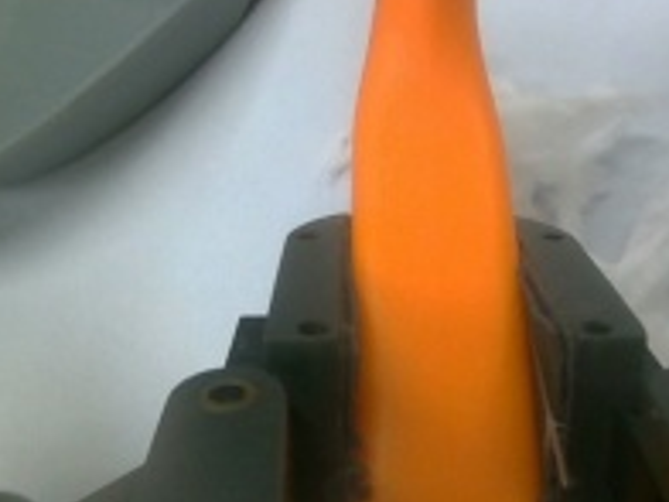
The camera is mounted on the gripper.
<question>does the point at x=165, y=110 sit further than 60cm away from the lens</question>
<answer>Nope</answer>
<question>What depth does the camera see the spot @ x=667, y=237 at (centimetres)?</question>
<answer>Approximately 14.8cm</answer>
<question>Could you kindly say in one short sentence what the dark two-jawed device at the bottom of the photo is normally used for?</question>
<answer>It is normally used for gripping and holding objects.</answer>
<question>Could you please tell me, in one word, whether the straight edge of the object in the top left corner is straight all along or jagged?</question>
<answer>Curved</answer>
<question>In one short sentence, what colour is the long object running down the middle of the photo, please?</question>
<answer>It is orange.</answer>
